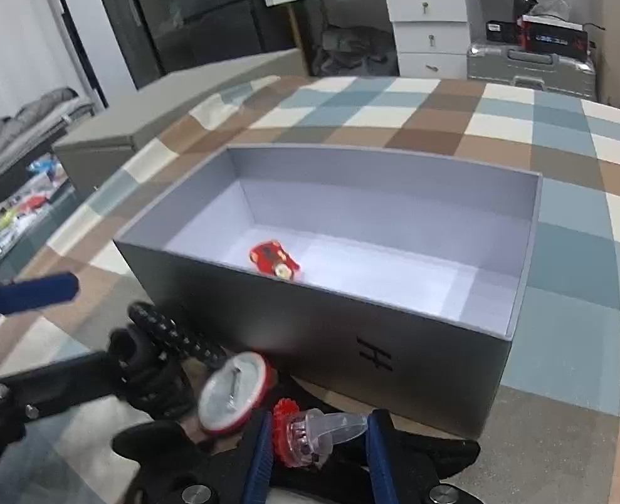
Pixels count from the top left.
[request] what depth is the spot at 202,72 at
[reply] 68.6 cm.
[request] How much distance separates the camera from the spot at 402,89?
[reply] About 47.0 cm.
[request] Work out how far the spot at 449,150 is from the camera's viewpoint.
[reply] About 30.8 cm.
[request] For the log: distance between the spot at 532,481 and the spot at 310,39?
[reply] About 225.1 cm apart.
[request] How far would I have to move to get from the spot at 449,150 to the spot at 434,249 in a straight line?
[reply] Best guess: 14.6 cm.
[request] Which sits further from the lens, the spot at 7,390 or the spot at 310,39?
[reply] Probably the spot at 310,39.
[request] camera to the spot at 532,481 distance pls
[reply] Its depth is about 10.6 cm.
